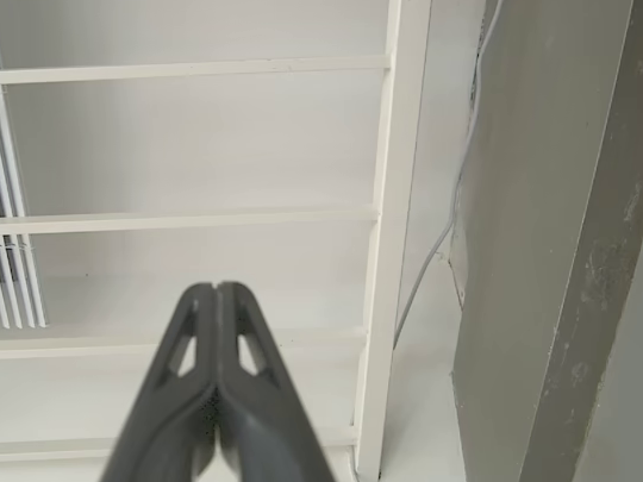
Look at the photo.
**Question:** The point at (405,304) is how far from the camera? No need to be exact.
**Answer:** approx. 1.14 metres

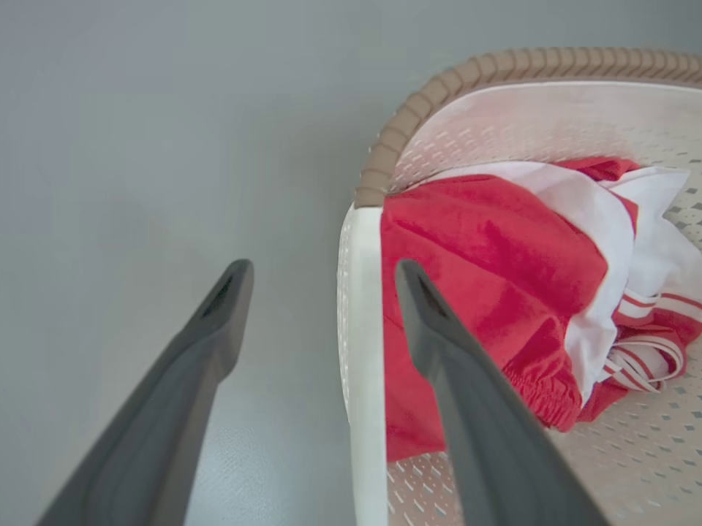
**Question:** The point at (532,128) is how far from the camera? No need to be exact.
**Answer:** approx. 0.20 metres

